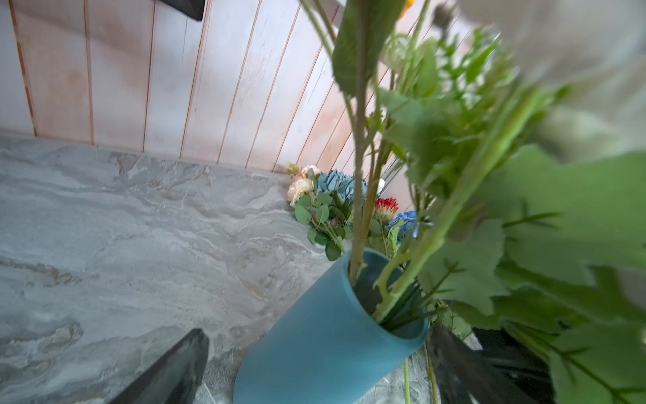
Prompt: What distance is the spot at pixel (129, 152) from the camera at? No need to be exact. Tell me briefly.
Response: The spot at pixel (129, 152) lies at roughly 40 cm from the camera.

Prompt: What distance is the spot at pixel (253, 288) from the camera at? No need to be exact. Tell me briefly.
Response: The spot at pixel (253, 288) lies at roughly 34 cm from the camera.

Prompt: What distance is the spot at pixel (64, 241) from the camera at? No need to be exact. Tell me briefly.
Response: The spot at pixel (64, 241) lies at roughly 26 cm from the camera.

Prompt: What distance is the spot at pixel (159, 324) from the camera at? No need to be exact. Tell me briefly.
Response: The spot at pixel (159, 324) lies at roughly 25 cm from the camera.

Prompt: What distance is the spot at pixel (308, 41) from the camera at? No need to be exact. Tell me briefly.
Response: The spot at pixel (308, 41) lies at roughly 47 cm from the camera.

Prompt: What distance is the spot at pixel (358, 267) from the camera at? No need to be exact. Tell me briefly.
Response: The spot at pixel (358, 267) lies at roughly 15 cm from the camera.

